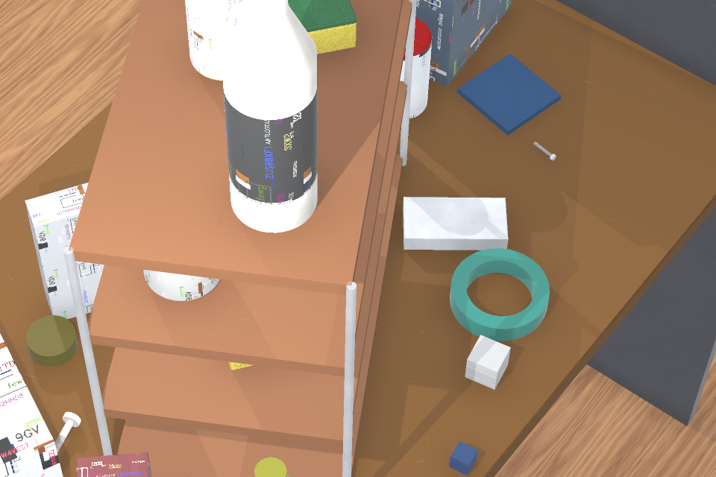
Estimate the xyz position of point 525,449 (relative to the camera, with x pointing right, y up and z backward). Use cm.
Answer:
(25.6, -32.3, -269.0)

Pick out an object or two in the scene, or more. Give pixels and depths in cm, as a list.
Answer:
- bolt [69,423]: 185.7 cm

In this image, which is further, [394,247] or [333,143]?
[394,247]

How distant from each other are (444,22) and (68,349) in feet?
1.930

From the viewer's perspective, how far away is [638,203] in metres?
2.063

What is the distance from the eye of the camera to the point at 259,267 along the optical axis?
4.915 ft

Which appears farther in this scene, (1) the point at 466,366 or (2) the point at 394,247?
(2) the point at 394,247

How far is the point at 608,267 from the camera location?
200.6 cm

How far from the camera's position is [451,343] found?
1.941 metres

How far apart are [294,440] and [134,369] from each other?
176 mm

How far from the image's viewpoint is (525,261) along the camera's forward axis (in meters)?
1.980

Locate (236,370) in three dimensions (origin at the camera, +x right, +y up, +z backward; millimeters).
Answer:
(-120, -131, -1744)

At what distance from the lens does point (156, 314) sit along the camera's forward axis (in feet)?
5.331

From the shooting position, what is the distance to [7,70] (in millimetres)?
3134

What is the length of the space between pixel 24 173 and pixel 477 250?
121.2 centimetres

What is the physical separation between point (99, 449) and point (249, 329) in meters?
0.325

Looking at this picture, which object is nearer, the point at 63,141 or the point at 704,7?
the point at 704,7

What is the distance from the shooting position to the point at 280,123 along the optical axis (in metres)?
1.405
